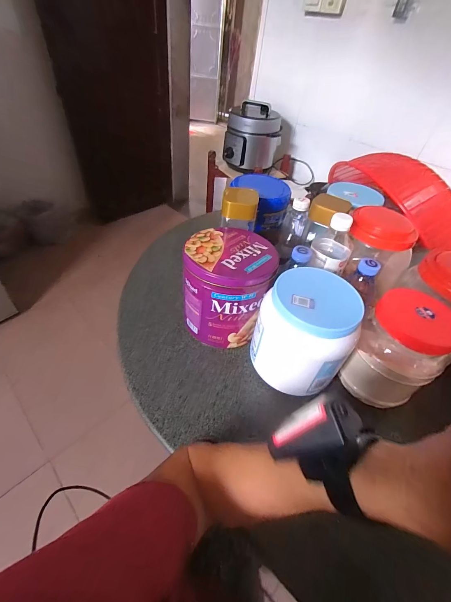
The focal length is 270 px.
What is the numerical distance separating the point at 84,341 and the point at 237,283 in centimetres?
152.1

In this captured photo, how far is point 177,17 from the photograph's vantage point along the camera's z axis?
1.42m

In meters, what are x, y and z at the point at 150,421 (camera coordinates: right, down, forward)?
(-0.106, 0.168, 0.399)

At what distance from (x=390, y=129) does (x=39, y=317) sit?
1.93 meters

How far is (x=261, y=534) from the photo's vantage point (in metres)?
0.34

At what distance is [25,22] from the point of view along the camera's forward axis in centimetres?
166.1

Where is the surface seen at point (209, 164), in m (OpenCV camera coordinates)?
(-0.080, -0.656, 1.276)

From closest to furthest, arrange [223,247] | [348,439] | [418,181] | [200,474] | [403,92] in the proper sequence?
[348,439] → [200,474] → [223,247] → [418,181] → [403,92]

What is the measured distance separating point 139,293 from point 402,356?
1.536 feet

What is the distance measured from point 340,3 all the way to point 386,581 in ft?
4.94

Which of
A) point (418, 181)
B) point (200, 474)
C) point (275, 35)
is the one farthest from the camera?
point (275, 35)

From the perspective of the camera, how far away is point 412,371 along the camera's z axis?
380 mm

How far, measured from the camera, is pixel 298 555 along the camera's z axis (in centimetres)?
33.1

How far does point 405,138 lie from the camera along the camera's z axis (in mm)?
1037

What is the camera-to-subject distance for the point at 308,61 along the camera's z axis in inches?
43.10

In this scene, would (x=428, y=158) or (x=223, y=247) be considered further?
(x=428, y=158)

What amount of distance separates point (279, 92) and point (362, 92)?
14.57 inches

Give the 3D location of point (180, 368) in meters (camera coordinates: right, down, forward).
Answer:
(-0.076, 0.109, 0.464)

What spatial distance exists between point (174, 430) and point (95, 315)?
1571 millimetres

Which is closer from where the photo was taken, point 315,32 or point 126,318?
point 126,318

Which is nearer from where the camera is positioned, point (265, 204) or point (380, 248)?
point (380, 248)

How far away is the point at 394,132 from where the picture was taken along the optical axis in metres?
1.05

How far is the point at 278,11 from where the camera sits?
1062mm
